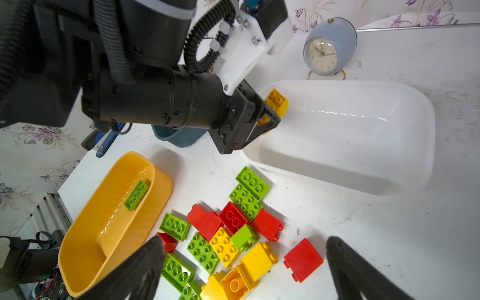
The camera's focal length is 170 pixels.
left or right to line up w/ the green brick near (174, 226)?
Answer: Left.
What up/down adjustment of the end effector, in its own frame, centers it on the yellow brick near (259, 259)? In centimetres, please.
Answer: Down 14.7 centimetres.
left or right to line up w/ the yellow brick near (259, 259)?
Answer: Right.
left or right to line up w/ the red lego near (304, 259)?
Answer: Right.
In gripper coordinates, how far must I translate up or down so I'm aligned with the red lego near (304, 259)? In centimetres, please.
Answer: Down 12.8 centimetres.
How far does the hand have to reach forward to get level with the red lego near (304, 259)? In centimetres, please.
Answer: 6.9 centimetres.
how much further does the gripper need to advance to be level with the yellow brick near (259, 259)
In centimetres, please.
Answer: 8.2 centimetres.
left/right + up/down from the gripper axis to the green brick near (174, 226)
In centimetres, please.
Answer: Left 13.5 centimetres, down 19.4 centimetres.
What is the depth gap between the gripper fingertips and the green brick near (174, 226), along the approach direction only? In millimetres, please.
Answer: 174 millimetres.
